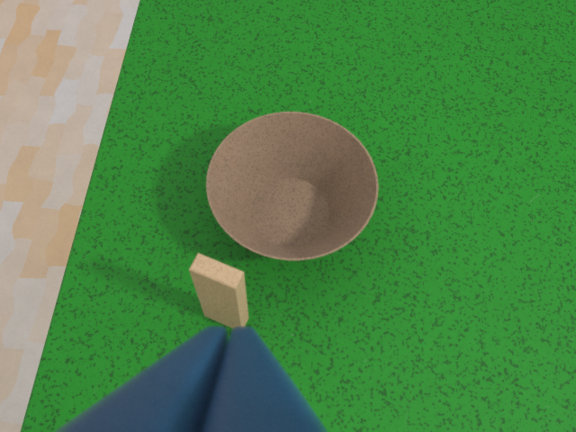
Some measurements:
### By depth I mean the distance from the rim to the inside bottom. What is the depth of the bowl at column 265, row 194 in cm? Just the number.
4.3

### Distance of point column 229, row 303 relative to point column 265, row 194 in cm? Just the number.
11.3

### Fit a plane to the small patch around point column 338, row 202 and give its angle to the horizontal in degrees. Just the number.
56

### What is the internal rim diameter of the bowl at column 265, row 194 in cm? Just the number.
10.9

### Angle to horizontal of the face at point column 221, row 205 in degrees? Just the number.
59

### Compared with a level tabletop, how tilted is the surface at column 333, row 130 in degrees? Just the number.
63

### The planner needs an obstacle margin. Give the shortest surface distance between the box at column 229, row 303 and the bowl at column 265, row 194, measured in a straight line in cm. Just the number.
2.7

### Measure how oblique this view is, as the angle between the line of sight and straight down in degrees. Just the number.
27

